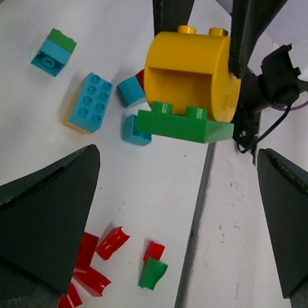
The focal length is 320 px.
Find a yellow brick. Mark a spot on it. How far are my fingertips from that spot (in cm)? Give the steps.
Where the fingertips would meet: at (176, 153), depth ≈ 14.9 cm
Yellow brick: at (189, 79), depth ≈ 13.6 cm
Forward = object depth - fingertip depth = 13.6 - 14.9 = -1.3 cm
Right of the fingertips ≈ 0.6 cm
Down from the fingertips ≈ -3.3 cm
Total distance = √(forward² + right² + down²) = √((-1.3)² + 0.6² + (-3.3)²) = 3.6 cm
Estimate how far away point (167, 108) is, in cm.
13.4
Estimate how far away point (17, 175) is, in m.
0.312
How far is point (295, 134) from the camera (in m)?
0.758
